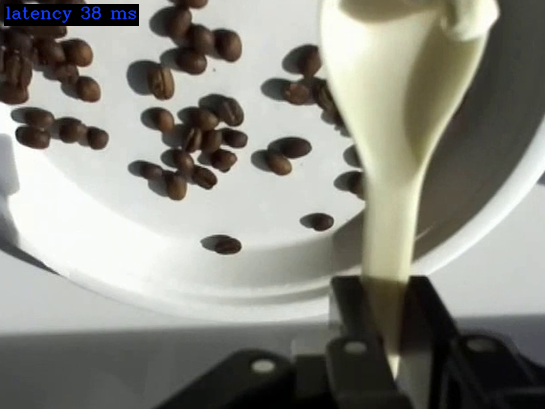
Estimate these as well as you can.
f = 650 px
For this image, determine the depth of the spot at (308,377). 126 millimeters or so.
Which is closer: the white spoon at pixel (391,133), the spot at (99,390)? The white spoon at pixel (391,133), it seems.
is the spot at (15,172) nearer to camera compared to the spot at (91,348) yes
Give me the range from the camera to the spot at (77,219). About 261 millimeters from the camera.
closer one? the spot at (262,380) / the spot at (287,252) The spot at (262,380) is closest.
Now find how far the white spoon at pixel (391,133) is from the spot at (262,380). My estimate is 66 millimeters.
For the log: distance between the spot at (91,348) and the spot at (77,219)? Looks like 85 millimeters.
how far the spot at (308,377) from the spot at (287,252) I get 148 millimeters.
